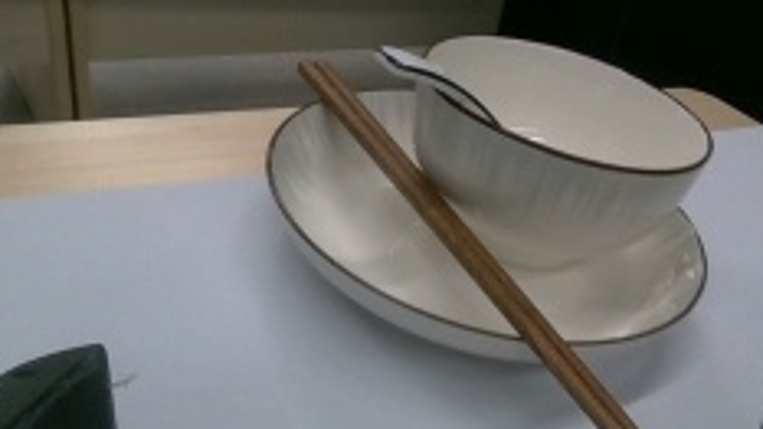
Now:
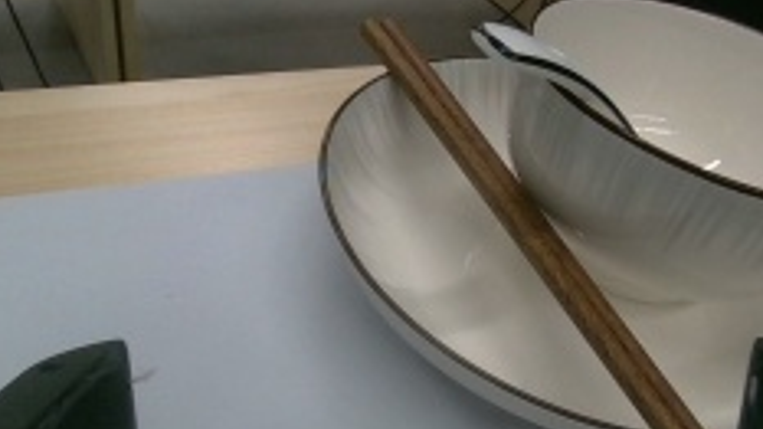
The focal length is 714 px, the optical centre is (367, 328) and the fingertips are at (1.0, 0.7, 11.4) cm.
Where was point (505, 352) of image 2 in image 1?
[420, 300]
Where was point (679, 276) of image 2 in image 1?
[542, 235]
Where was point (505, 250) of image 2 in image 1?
[419, 233]
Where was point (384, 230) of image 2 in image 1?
[323, 219]
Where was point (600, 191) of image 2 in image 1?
[477, 171]
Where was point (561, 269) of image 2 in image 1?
[452, 230]
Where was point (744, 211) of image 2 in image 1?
[577, 177]
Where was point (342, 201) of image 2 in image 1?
[287, 194]
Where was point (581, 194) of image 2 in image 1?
[464, 175]
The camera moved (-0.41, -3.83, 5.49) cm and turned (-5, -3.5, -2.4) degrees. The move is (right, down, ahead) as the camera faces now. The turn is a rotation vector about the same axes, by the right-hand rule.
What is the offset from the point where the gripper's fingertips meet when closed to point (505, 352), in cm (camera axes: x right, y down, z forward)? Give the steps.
In image 1: (420, 300)
Lens distortion: small
Without the rotation = (420, 300) rotated by (5, 3.5, 2.4) degrees = (467, 240)
Shift in y = 240 − 352 = -112 px
Pixels from centre = 240 − 328 = -88 px
Depth = (focal length × move down − pixels from centre × move ahead) ÷ shift = (714 × (-3.83) − (-88) × 5.49) ÷ (-112) = (-2734.62 − (-483.12)) ÷ (-112) = -2251.5 ÷ (-112) = 20.1 cm
Right of the camera = (x − centre x) × depth ÷ focal length = (505 − 367) × 20.1 ÷ 714 = 3.9 cm
Down from the camera = (y − centre y) × depth ÷ focal length = (352 − 328) × 20.1 ÷ 714 = 0.7 cm
From the fingertips = (right, down, depth) − fingertips = (3.9, 0.7, 20.1) − (1.0, 0.7, 11.4) = (2.9, 0.0, 8.7) cm
Between the fingers? no
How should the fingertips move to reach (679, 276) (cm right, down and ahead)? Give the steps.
In image 1: (542, 235)
Lens distortion: small
Without the rotation = (542, 235) rotated by (5, 3.5, 2.4) degrees = (597, 177)
Shift in y = 177 − 276 = -99 px
Pixels from centre = 177 − 328 = -151 px
Depth = (focal length × move down − pixels from centre × move ahead) ÷ shift = (714 × (-3.83) − (-151) × 5.49) ÷ (-99) = (-2734.62 − (-828.99)) ÷ (-99) = -1905.63 ÷ (-99) = 19.2 cm
Right of the camera = (x − centre x) × depth ÷ focal length = (679 − 367) × 19.2 ÷ 714 = 8.4 cm
Down from the camera = (y − centre y) × depth ÷ focal length = (276 − 328) × 19.2 ÷ 714 = -1.4 cm
From the fingertips = (right, down, depth) − fingertips = (8.4, -1.4, 19.2) − (1.0, 0.7, 11.4) = (7.4, -2.1, 7.8) cm
Between the fingers? no
